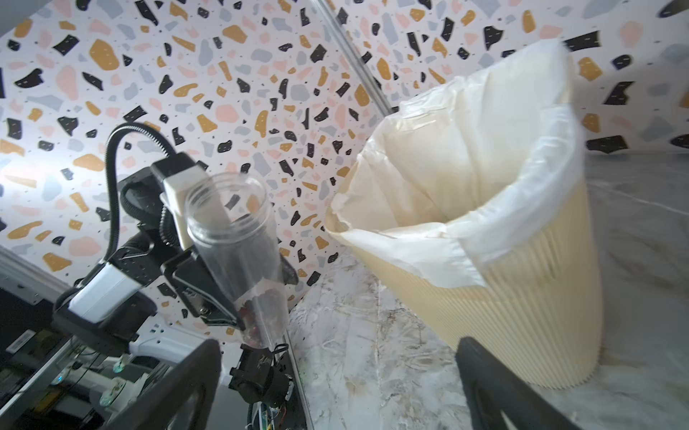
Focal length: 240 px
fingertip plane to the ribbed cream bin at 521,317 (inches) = 4
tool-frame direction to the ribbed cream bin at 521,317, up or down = down
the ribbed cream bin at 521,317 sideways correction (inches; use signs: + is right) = 6
